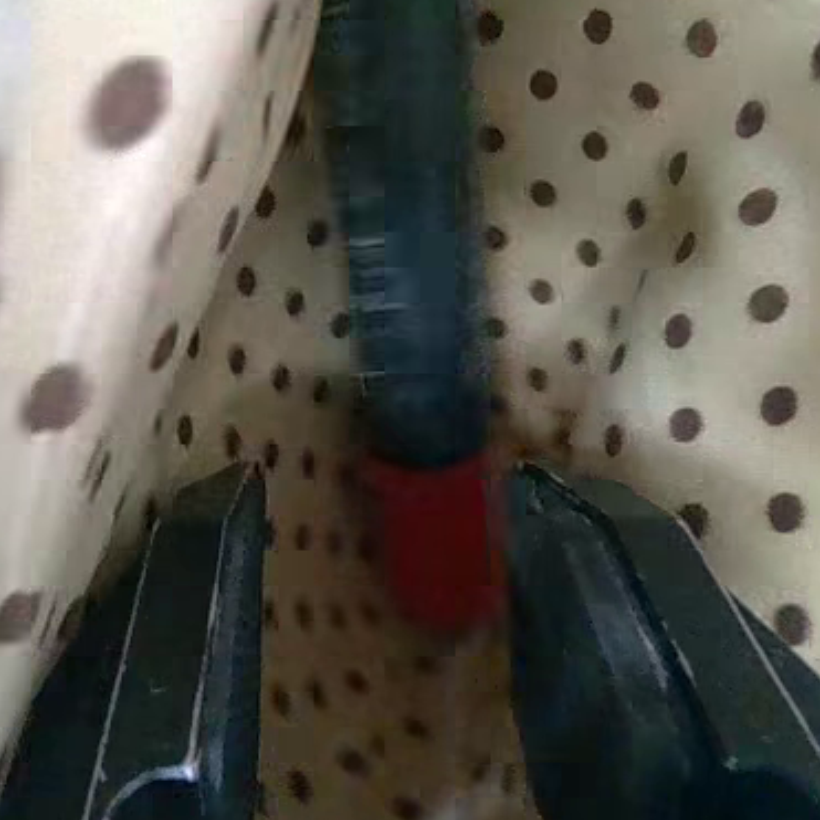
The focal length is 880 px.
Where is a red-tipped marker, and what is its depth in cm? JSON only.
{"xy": [410, 253], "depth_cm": 9.8}
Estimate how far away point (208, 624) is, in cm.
6.7
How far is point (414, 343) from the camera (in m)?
0.101
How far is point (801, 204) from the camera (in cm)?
8.7
